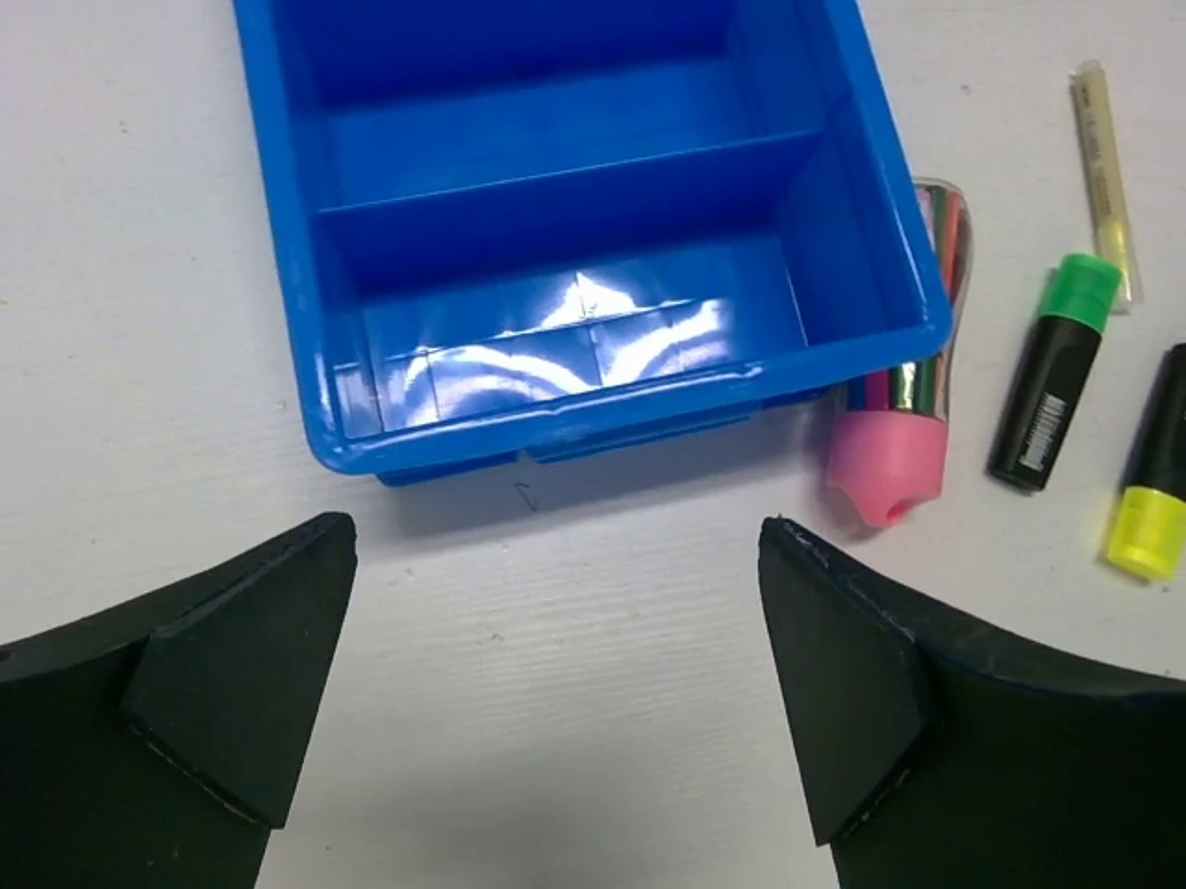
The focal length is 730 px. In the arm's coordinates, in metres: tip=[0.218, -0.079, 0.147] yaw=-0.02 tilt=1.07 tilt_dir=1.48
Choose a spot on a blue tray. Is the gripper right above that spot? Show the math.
Blue tray: pixel (297, 278)
Going straight down, the gripper lands at: (524, 557)
Offset right in the picture ~ -0.073 m
Offset up in the picture ~ 0.080 m
Picture right, in the arm's axes = (cos(yaw), sin(yaw)) = (cos(-0.02), sin(-0.02)) = (1.000, -0.020)
Picture up, in the arm's axes = (-sin(yaw), cos(yaw)) = (0.020, 1.000)
Move = offset right * picture right + offset up * picture up = -0.073 * (1.000, -0.020) + 0.080 * (0.020, 1.000) = (-0.071, 0.081) m
New position = tip + move = (0.218, -0.079) + (-0.071, 0.081) = (0.147, 0.002) m
Distance to move = sqrt((-0.071)**2 + 0.081**2) = 0.108 m
Lined up (within 0.02 m)? 0.108 >= 0.02, so no
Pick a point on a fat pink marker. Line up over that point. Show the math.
Fat pink marker: pixel (899, 417)
Going straight down, the gripper lands at: (524, 557)
Offset right in the picture ~ 0.135 m
Offset up in the picture ~ 0.049 m
Picture right, in the arm's axes = (cos(yaw), sin(yaw)) = (cos(-0.02), sin(-0.02)) = (1.000, -0.020)
Picture up, in the arm's axes = (-sin(yaw), cos(yaw)) = (0.020, 1.000)
Move = offset right * picture right + offset up * picture up = 0.135 * (1.000, -0.020) + 0.049 * (0.020, 1.000) = (0.136, 0.046) m
New position = tip + move = (0.218, -0.079) + (0.136, 0.046) = (0.354, -0.033) m
Distance to move = sqrt(0.136**2 + 0.046**2) = 0.144 m
Lined up before moving (within 0.02 m)? 0.144 >= 0.02, so no
